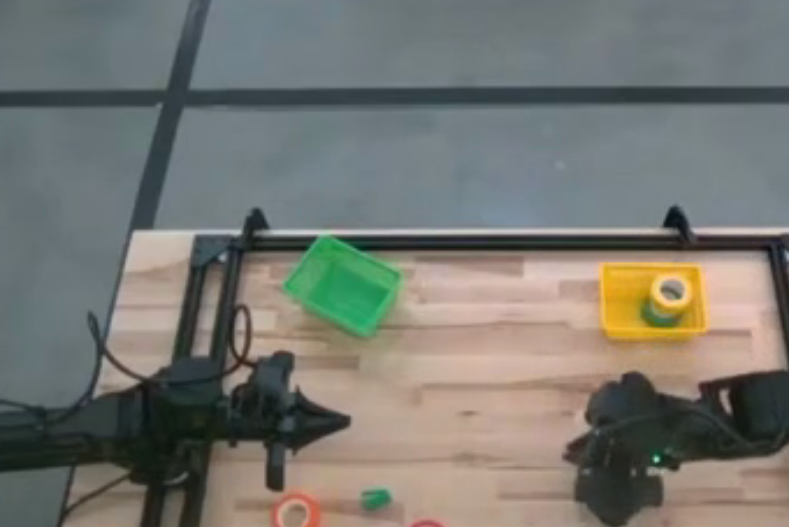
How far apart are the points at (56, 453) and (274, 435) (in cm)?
25.4
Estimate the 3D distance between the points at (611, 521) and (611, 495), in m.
0.034
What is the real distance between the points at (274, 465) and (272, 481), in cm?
2.7
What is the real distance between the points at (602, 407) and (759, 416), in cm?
16.0
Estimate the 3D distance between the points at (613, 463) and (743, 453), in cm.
15.4
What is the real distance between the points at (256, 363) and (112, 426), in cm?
17.3
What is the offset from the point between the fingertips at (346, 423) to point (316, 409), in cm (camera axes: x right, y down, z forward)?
-3.6, -1.9, -1.4
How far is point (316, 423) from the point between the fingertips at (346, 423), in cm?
4.3
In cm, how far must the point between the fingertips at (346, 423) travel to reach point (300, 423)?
6.8
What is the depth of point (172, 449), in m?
0.920
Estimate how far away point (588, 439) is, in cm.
89.2
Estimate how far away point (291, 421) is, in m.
0.908
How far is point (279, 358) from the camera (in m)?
0.958
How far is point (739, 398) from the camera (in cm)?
74.3
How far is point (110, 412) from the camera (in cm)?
85.2
